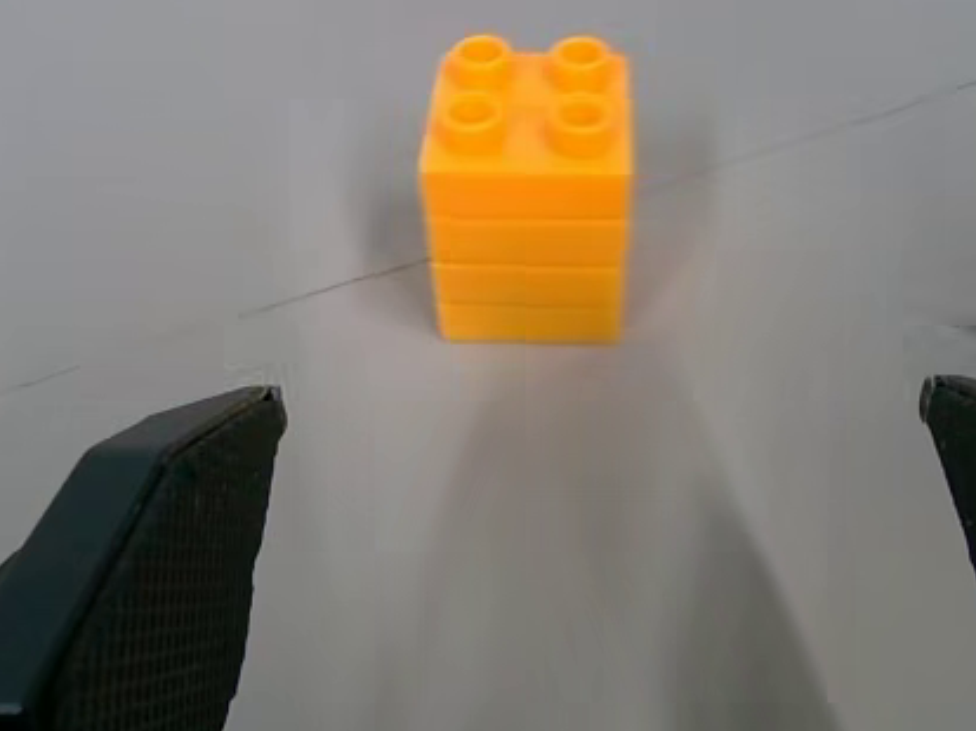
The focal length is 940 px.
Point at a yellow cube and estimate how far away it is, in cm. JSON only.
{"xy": [531, 189], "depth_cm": 14.1}
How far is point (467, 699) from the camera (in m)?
0.129
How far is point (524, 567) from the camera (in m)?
0.143
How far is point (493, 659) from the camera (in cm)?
13.3
